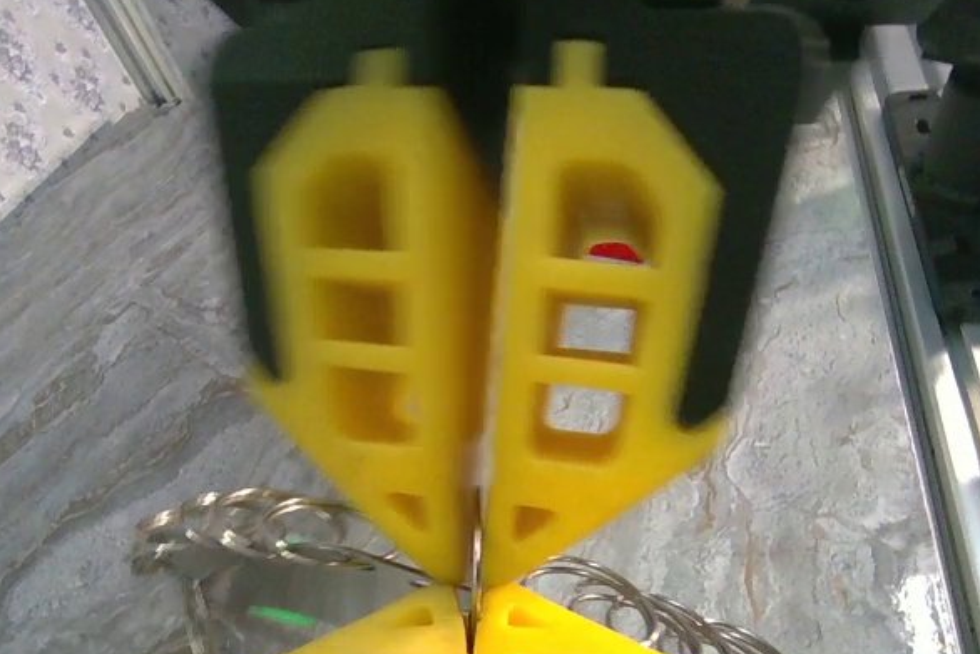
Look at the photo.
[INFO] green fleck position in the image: (286, 616)
